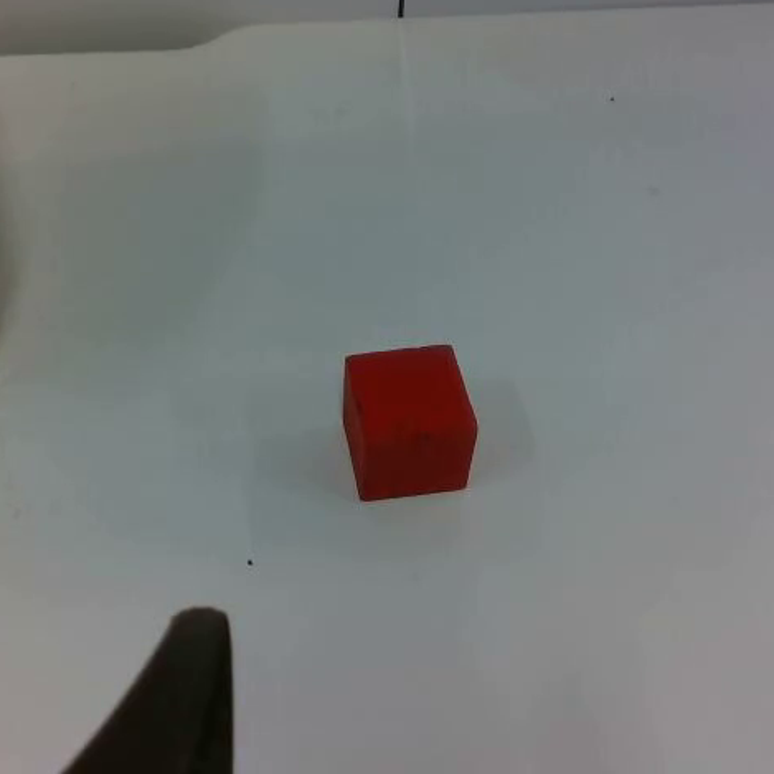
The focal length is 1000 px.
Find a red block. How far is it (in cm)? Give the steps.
Position in the image: (408, 421)
Opposite edges: (401, 348), (419, 495)
Size in the image = √((419 − 401)² + (495 − 348)²) = 148 px
Actual size ≈ 6.8 cm
Distance = focal length × actual size / size in the image = 1000 × 6.8 / 148 = 45.9 cm
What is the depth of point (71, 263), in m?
0.577
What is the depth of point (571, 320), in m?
0.533
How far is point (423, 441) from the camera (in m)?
0.429
